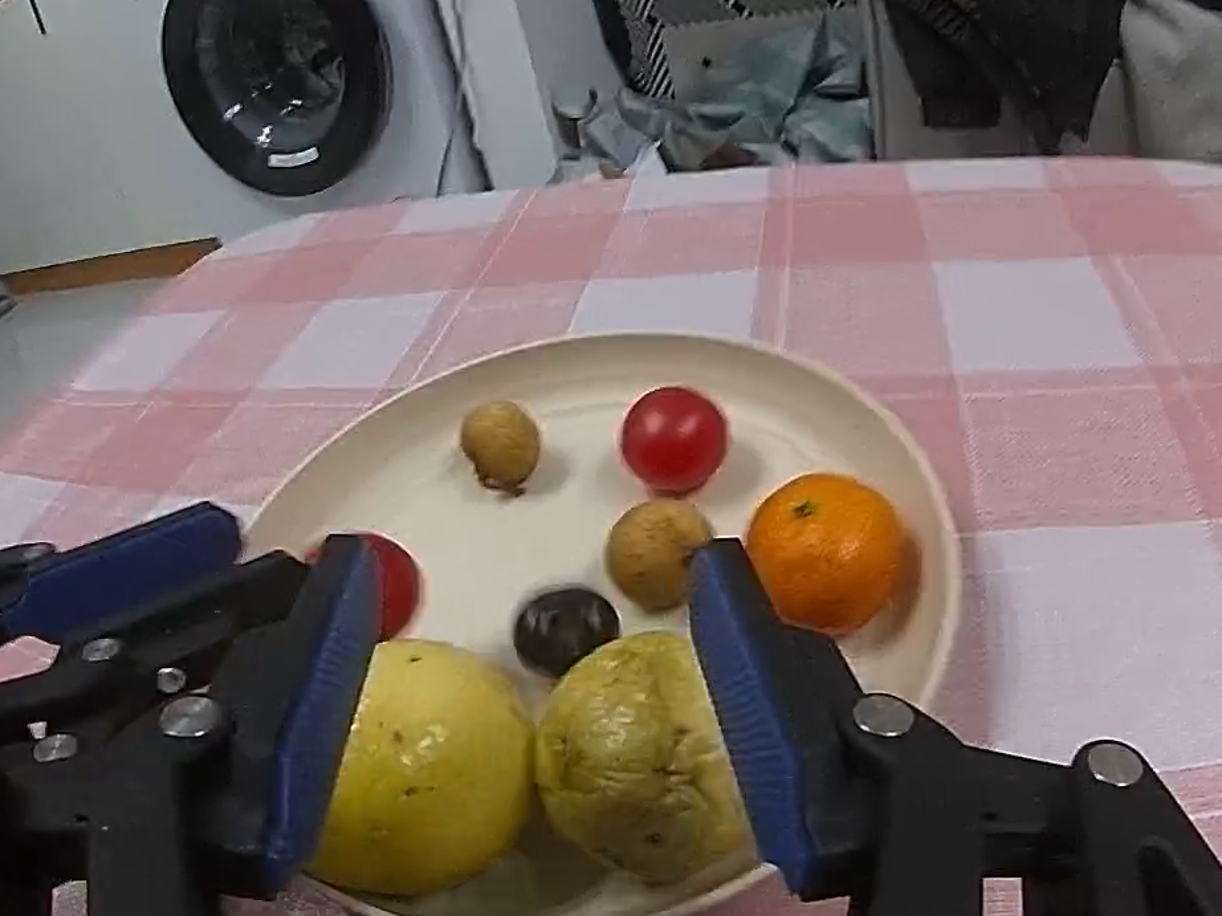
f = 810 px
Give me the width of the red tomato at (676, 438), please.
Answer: 3.0 centimeters.
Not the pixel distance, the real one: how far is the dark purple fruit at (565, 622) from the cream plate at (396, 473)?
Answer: 10.2 centimeters.
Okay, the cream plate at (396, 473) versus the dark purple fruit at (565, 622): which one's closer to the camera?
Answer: The dark purple fruit.
